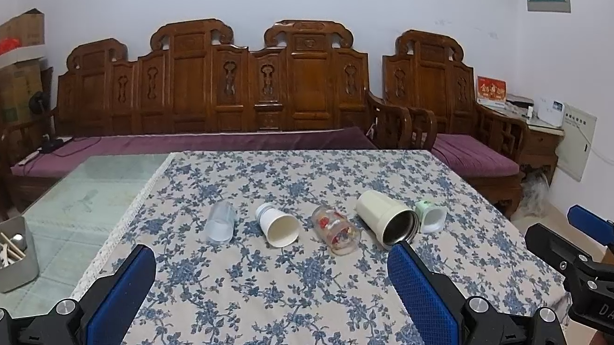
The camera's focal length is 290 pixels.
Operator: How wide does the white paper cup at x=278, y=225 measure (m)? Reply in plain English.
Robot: The breadth of the white paper cup at x=278, y=225 is about 0.066 meters.
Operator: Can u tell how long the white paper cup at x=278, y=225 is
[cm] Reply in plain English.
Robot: The length of the white paper cup at x=278, y=225 is about 9.4 centimeters.
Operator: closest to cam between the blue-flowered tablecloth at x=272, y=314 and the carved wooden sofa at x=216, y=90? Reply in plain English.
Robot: Of the carved wooden sofa at x=216, y=90 and the blue-flowered tablecloth at x=272, y=314, the one nearer the lens is the blue-flowered tablecloth.
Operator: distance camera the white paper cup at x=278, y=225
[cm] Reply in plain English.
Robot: In this image, the depth of the white paper cup at x=278, y=225 is roughly 53.8 centimeters.
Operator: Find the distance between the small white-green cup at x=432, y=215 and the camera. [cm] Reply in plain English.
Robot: The small white-green cup at x=432, y=215 sits 55.7 centimeters from the camera.
